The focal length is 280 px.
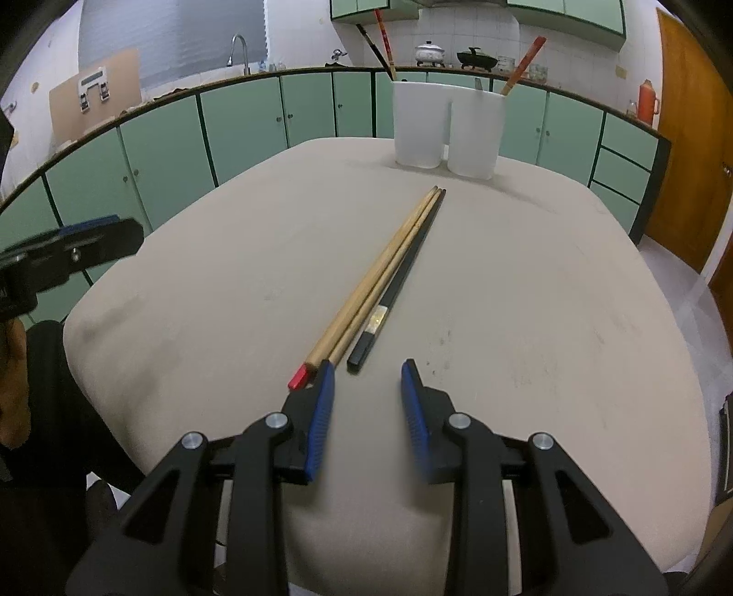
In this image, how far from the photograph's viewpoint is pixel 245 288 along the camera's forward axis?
0.184 m

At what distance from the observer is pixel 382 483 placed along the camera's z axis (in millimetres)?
97

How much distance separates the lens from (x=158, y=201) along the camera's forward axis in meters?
1.058

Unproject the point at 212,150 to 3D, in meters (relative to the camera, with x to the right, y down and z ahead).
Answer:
(-0.819, -0.787, 1.160)

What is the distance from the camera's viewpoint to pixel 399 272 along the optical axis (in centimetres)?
18.6

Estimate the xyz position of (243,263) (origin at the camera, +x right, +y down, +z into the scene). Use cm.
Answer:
(-9.8, -2.8, 20.5)

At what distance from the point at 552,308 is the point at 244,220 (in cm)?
28.4

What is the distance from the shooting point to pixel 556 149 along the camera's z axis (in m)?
1.235

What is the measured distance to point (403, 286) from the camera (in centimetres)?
18.1

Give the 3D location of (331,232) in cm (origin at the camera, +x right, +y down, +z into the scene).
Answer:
(-3.1, -5.7, 23.2)

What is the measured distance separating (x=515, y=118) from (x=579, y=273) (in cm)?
172.4

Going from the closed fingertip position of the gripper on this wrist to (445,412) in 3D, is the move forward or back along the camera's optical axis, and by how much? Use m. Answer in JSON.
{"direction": "back", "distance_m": 0.044}

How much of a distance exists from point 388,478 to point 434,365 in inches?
2.43

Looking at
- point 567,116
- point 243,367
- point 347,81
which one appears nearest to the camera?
point 243,367

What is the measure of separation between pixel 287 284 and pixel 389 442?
123mm

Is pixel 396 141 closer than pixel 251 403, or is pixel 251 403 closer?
pixel 251 403

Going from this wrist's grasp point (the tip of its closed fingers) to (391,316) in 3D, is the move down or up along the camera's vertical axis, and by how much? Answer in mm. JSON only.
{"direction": "up", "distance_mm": 27}

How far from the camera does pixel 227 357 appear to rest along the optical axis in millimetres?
143

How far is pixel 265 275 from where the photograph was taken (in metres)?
0.194

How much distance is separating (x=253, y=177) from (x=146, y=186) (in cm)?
115.1

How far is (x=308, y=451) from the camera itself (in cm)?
6.8

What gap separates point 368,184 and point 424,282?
7.07 inches

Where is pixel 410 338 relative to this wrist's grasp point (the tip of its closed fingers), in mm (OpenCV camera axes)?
(22, -16, 21)

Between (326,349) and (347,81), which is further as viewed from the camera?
(347,81)

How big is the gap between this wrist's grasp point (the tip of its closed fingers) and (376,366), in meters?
0.010

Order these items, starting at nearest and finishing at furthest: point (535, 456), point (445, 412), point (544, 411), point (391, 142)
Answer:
point (535, 456) → point (445, 412) → point (544, 411) → point (391, 142)

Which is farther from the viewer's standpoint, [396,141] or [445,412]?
[396,141]
